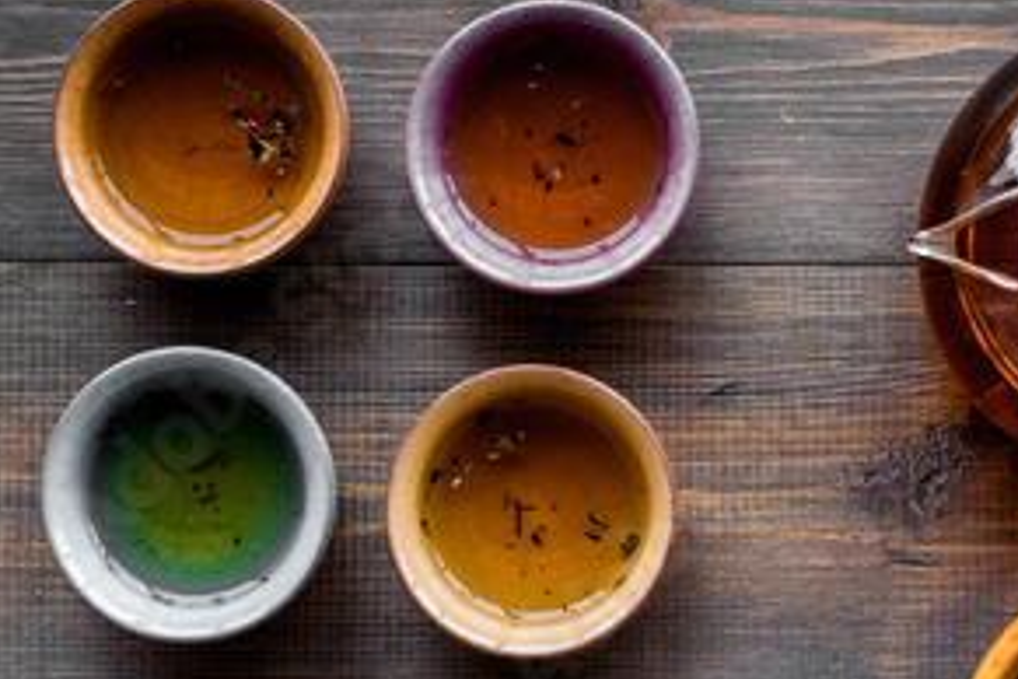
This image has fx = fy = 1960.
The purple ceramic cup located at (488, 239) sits 0.552 meters from the camera.
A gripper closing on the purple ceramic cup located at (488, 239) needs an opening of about 0.081 meters.
